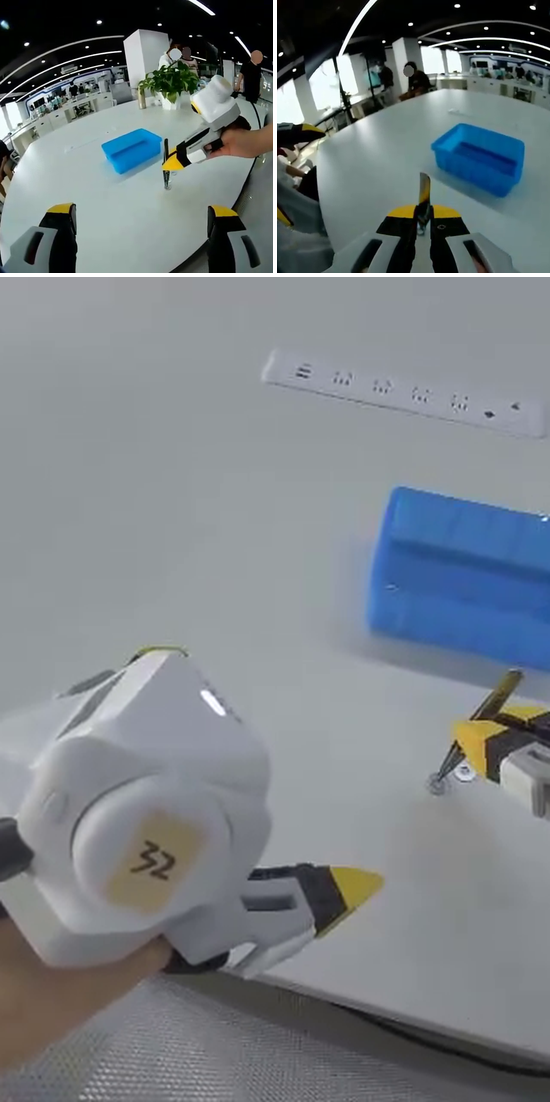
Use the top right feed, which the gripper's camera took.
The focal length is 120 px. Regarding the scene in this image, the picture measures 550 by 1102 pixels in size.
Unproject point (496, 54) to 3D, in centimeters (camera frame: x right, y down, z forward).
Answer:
(335.4, -356.5, 326.3)

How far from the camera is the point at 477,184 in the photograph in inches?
7.13

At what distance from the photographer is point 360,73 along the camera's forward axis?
3.514 m

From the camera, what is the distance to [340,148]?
16.75 inches

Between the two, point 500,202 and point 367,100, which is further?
point 367,100

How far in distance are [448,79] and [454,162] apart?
328.3 centimetres

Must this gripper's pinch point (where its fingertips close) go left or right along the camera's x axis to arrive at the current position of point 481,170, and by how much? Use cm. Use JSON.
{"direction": "right", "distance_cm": 9.1}

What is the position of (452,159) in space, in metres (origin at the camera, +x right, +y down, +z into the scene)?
(0.070, 0.041, 0.202)

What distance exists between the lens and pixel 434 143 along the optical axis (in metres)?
0.236

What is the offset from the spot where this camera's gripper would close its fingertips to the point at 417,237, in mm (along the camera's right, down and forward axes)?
(-12, 74, 8)

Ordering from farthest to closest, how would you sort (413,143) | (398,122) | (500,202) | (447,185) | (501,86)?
1. (501,86)
2. (398,122)
3. (413,143)
4. (447,185)
5. (500,202)

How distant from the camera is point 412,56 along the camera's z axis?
3162 millimetres

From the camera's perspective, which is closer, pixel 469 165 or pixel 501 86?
pixel 469 165

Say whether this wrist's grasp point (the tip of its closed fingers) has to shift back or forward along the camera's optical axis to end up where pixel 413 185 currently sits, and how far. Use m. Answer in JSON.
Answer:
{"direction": "forward", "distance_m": 0.097}

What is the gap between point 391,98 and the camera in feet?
7.646

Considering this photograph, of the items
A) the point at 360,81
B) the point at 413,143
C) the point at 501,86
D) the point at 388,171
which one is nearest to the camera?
the point at 388,171

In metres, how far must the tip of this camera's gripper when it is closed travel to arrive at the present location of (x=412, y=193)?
0.090

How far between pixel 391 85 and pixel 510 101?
7.235 feet

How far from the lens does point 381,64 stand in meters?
1.662

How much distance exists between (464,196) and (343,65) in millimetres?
4502

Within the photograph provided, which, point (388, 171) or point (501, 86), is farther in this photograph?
point (501, 86)

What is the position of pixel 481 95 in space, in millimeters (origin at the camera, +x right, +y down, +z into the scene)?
(476, -303, 735)

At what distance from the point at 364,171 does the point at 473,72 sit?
5.385m

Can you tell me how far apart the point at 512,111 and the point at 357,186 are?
2.297 ft

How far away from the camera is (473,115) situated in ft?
1.468

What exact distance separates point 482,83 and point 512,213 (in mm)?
2587

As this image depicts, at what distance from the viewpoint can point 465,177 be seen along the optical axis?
19.7 cm
